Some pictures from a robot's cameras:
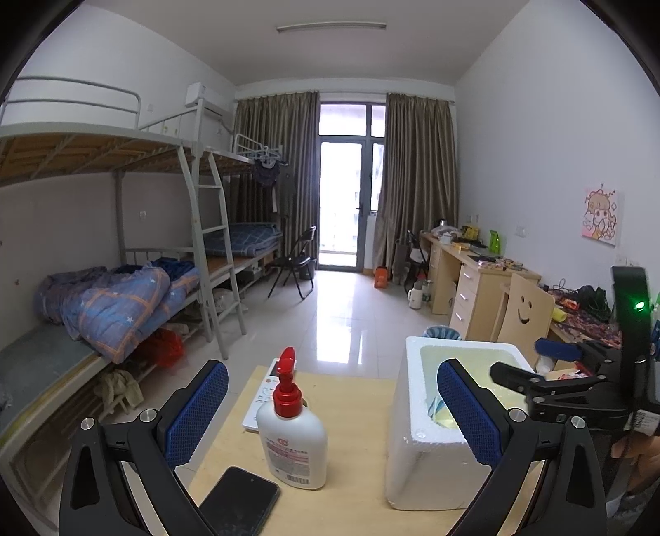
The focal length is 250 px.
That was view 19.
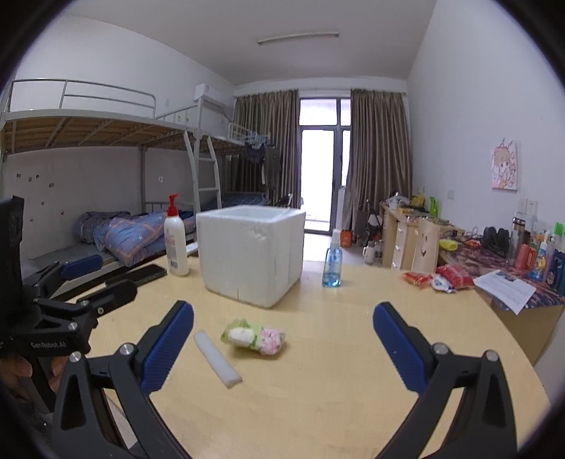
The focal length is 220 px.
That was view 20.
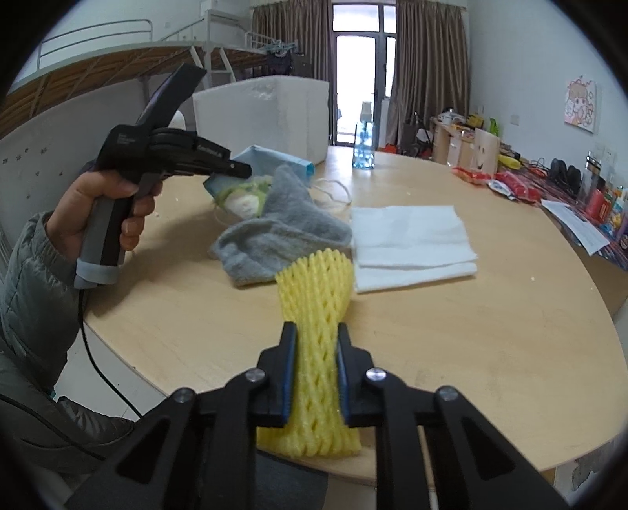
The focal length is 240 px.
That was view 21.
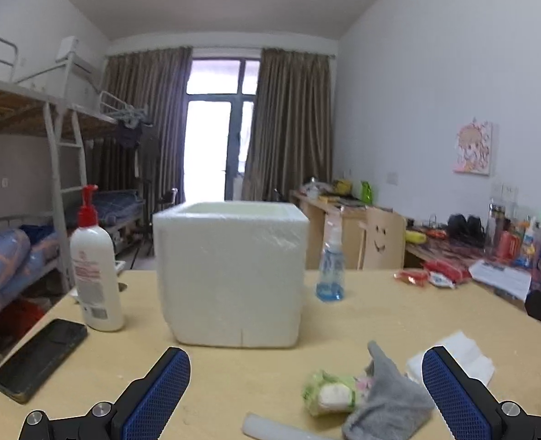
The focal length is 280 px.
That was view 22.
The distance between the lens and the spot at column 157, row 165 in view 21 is 15.5 centimetres.
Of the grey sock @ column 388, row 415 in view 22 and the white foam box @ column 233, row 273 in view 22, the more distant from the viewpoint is the white foam box.
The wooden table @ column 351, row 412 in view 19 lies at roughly 39.3 centimetres from the camera.
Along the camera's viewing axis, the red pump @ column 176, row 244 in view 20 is 46.5 centimetres out.
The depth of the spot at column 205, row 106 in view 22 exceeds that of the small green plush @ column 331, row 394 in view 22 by 348.1 centimetres.
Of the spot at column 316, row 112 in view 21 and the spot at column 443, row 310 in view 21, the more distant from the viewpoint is the spot at column 316, row 112 in view 21.
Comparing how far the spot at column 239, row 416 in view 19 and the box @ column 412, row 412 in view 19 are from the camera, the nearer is the box @ column 412, row 412 in view 19.
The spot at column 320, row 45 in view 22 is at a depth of 353.3 centimetres.
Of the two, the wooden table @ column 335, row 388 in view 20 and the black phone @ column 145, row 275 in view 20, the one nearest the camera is the wooden table.
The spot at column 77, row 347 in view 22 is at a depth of 28.2 centimetres.
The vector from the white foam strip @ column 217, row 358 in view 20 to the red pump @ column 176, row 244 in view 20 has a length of 31.3 centimetres.
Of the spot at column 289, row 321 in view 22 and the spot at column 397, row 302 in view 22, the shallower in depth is the spot at column 289, row 321 in view 22.
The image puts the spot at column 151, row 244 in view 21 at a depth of 22.9 centimetres.
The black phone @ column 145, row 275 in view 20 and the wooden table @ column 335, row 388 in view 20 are 46.8 centimetres apart.
